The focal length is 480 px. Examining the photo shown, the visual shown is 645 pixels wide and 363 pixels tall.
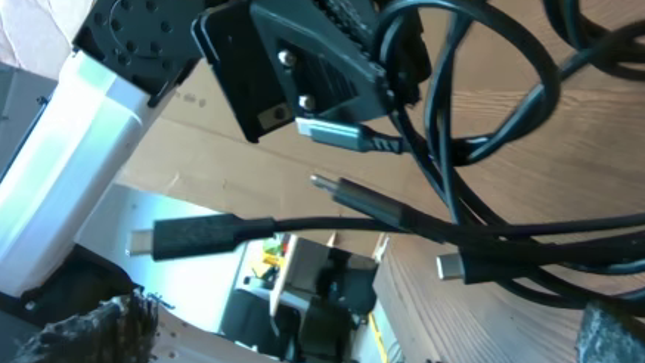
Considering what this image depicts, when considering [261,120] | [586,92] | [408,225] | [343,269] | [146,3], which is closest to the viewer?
[408,225]

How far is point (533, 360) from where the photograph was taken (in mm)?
441

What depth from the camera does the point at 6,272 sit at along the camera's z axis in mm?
359

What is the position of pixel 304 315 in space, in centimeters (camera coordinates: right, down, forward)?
(-12.5, 104.1, 387.7)

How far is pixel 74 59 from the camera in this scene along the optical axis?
292 millimetres

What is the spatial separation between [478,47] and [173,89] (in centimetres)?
64.1

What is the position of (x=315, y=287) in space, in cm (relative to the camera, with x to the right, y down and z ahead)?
(-4.6, 84.5, 397.0)

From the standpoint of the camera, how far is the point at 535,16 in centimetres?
62.4

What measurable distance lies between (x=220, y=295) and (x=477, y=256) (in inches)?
166.31

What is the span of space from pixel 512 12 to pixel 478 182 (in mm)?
278

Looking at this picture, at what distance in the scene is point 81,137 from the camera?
316 mm

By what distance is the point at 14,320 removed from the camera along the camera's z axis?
14.05 inches

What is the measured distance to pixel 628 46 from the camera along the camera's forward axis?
0.409 ft

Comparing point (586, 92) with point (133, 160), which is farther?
point (133, 160)

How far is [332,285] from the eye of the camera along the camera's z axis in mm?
3962

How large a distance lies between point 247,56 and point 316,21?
47 millimetres

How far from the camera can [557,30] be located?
0.394ft

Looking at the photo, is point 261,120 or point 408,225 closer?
point 408,225

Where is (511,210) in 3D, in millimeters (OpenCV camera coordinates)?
(224, 34, 552)

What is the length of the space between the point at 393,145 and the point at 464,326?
48.6 centimetres

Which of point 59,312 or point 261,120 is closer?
point 261,120

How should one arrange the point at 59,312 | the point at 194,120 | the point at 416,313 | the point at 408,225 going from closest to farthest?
the point at 408,225
the point at 59,312
the point at 416,313
the point at 194,120

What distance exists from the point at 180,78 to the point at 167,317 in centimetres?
21.5
